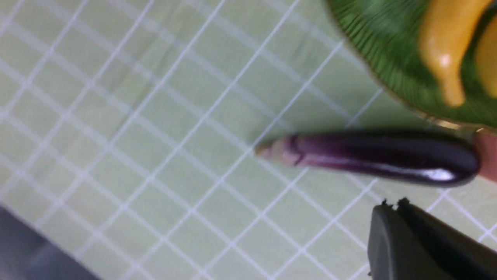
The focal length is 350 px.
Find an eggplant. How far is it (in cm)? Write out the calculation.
Location: (380, 158)
Edges: (365, 173), (371, 129)
Span in pixels = √((371 - 365)² + (173 - 129)²) = 44 px
Actual span ≈ 3.4 cm
Depth = focal length · actual span / span in pixels = 350 · 3.4 / 44 = 27.0 cm
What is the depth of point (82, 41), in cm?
31.3
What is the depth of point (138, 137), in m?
0.316
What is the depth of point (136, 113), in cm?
31.4
